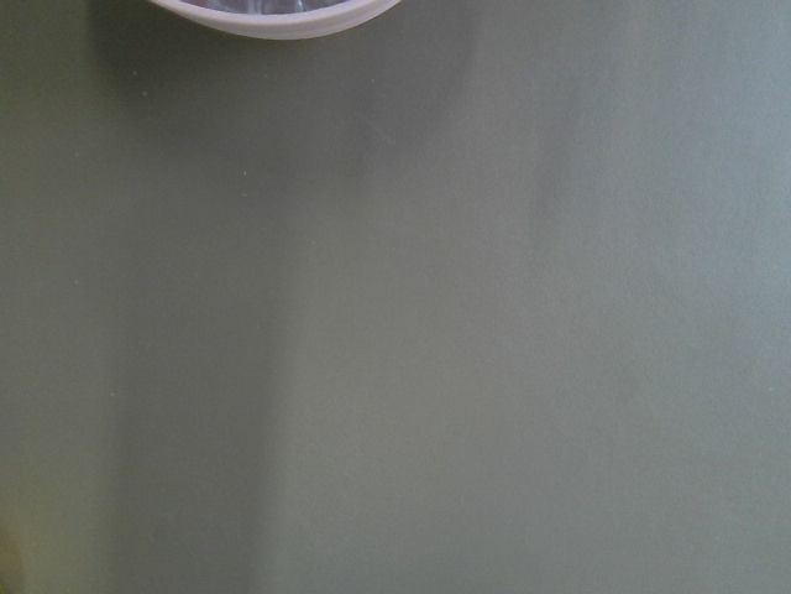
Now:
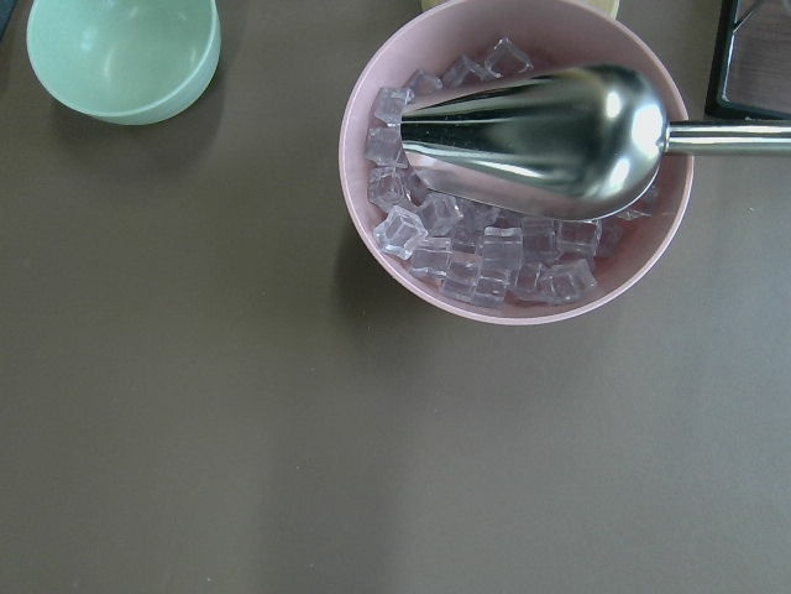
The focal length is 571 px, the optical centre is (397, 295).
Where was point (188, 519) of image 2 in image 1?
out of view
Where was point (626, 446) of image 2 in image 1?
[484, 216]
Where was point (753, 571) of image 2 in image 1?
[632, 346]
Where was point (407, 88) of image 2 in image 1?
out of view
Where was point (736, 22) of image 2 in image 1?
out of view
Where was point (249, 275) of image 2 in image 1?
out of view
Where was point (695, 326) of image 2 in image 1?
[569, 55]
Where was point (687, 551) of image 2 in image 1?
[558, 332]
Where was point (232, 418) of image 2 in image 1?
out of view
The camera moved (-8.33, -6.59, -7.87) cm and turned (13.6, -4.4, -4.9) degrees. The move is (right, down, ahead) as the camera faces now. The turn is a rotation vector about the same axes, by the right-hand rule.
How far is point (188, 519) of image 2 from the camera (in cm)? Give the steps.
Same point in image 1: out of view, so can't triangulate
Depth ~ 39.8 cm
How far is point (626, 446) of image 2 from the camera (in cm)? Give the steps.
Same point in image 1: (484, 216)
Lens distortion: small
Corrected for the turn = (484, 216) rotated by (-13.6, 4.4, 4.9) degrees = (530, 362)
Parallax in x = 530 - 626 = -96 px
Pixels from centre = 530 - 397 = 133 px
Depth = (focal length * move right - pixels from centre * move ahead) / parallax = (571 * (-8.33) - 133 * (-7.87)) / (-96) = (-4756.43 - (-1046.71)) / (-96) = -3709.72 / (-96) = 38.6 cm
